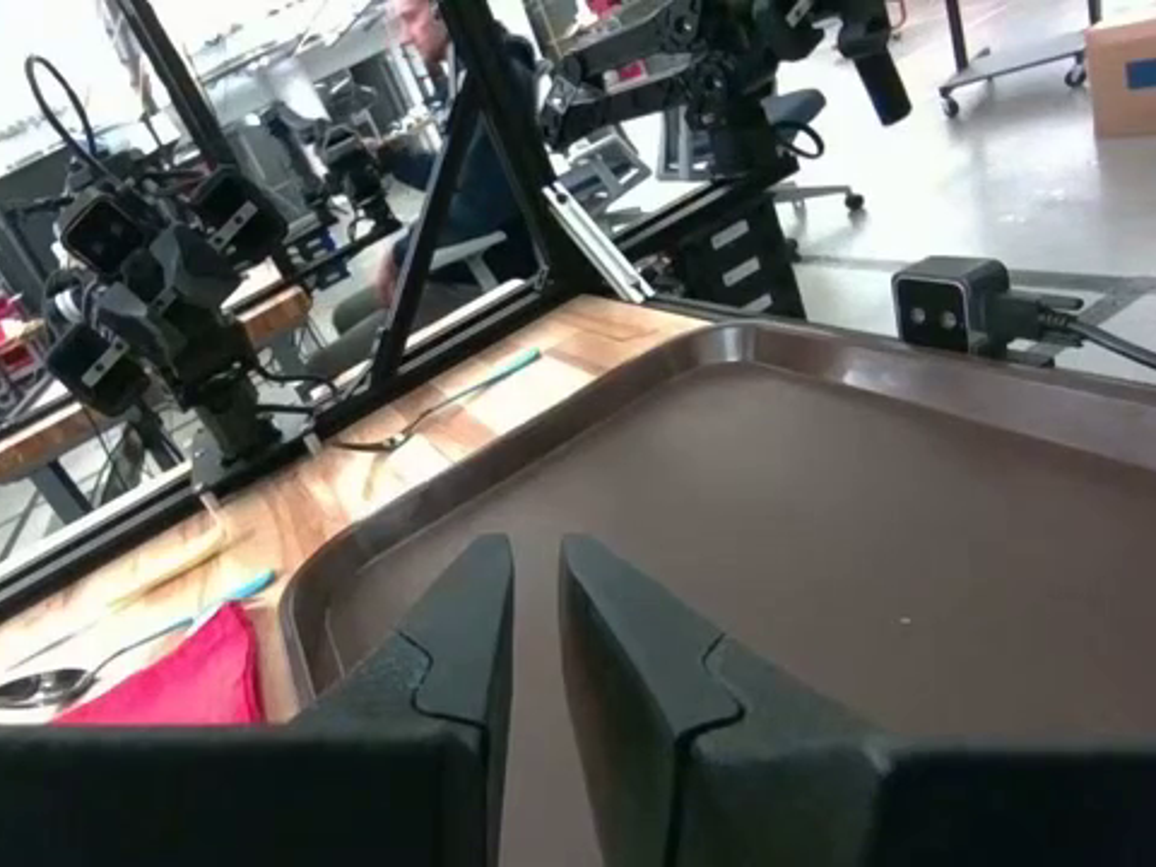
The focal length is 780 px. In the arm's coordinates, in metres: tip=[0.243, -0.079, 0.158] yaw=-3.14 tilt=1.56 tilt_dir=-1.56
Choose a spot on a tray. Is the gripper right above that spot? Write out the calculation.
Tray: pixel (940, 521)
Going straight down, the gripper lands: below the image
Gap right in the image ≈ 0.125 m
Gap up in the image ≈ 0.190 m
Image right, in the arm's axes = (cos(yaw), sin(yaw)) = (cos(-3.14), sin(-3.14)) = (-1.000, -0.002)
Image up, in the arm's axes = (-sin(yaw), cos(yaw)) = (0.002, -1.000)
Move = gap right × image right + gap up × image up = 0.125 × (-1.000, -0.002) + 0.190 × (0.002, -1.000) = (-0.125, -0.190) m
Target = tip + move = (0.243, -0.079) + (-0.125, -0.190) = (0.118, -0.269) m
Distance to move = √((-0.125)² + (-0.190)²) = 0.227 m
Lined up (within 0.02 m)? 0.227 ≥ 0.02, so no
